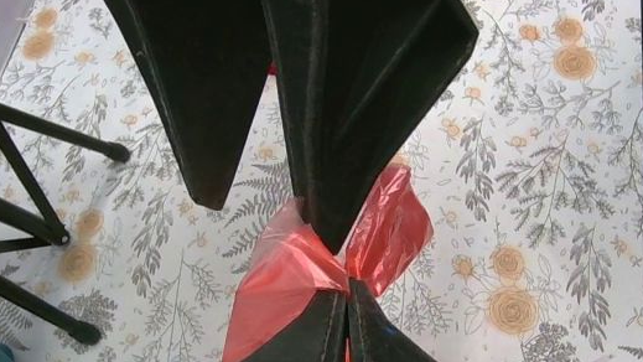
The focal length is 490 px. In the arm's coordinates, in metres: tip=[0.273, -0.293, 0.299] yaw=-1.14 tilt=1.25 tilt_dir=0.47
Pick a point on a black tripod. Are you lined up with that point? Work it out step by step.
Black tripod: at (46, 231)
Spot straight below the gripper: (347, 288)
Gap right in the picture ≈ -0.315 m
Gap up in the picture ≈ 0.123 m
Picture right, in the arm's axes = (cos(yaw), sin(yaw)) = (cos(-1.14), sin(-1.14)) = (0.418, -0.909)
Picture up, in the arm's axes = (-sin(yaw), cos(yaw)) = (0.909, 0.418)
Move = gap right * picture right + gap up * picture up = -0.315 * (0.418, -0.909) + 0.123 * (0.909, 0.418) = (-0.020, 0.338) m
New position = tip + move = (0.273, -0.293) + (-0.020, 0.338) = (0.253, 0.045) m
Length of the move = sqrt((-0.020)^2 + 0.338^2) = 0.339 m
Lined up (within 0.02 m)? 0.339 >= 0.02, so no
